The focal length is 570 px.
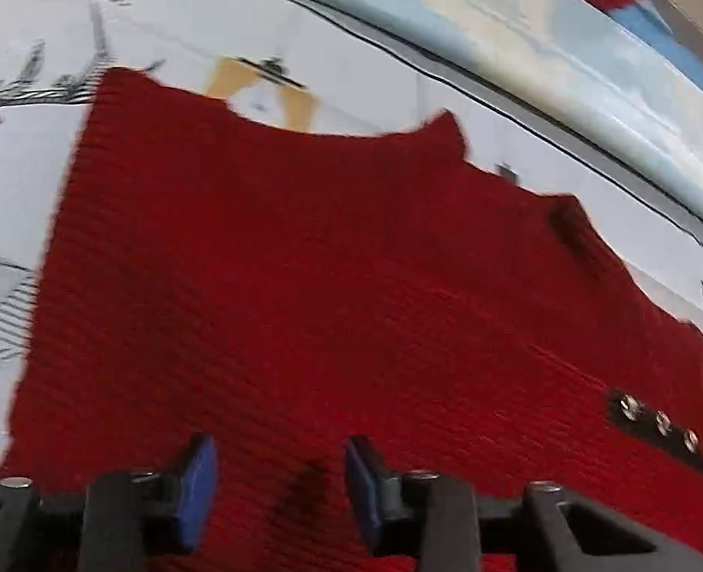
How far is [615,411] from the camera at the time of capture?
284mm

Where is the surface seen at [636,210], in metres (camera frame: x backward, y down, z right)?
(-0.436, -0.065, 0.244)

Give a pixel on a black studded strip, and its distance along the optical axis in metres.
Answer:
[680, 437], 0.308 metres

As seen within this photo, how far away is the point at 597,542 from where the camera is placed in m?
0.082

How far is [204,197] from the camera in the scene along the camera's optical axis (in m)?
0.213

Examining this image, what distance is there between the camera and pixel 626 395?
0.301 m

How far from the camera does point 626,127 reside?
0.476 metres

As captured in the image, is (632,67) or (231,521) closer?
(231,521)

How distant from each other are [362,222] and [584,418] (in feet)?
0.487

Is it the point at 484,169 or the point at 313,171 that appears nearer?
the point at 313,171

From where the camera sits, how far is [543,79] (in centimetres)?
43.5

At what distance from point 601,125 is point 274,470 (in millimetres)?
419

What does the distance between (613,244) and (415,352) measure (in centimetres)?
24.2

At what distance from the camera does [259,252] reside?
0.216 metres

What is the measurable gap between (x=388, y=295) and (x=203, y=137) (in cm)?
10.2

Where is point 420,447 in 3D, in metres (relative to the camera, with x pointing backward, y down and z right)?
(-0.213, 0.062, 0.028)

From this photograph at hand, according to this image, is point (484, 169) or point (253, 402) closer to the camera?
point (253, 402)

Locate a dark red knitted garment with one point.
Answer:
(300, 274)

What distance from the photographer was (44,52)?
24.2 cm
